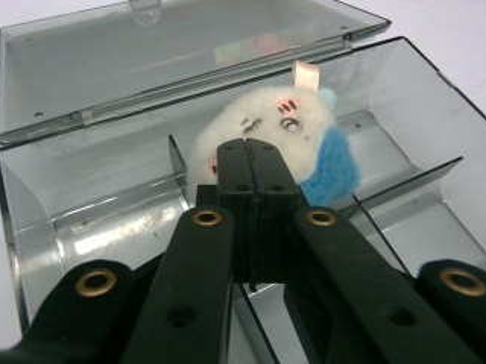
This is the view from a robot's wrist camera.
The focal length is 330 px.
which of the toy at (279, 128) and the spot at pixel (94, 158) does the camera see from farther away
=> The spot at pixel (94, 158), by depth.
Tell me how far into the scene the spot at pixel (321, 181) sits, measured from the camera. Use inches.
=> Roughly 4.4 inches from the viewpoint.
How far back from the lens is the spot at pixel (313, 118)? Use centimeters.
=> The camera is 11.3 centimeters from the spot at pixel (313, 118).
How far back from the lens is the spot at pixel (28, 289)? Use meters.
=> It's about 0.088 meters away.
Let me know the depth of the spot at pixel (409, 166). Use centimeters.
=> 18.2 centimeters from the camera.
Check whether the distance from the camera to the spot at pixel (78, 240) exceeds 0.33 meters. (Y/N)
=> N
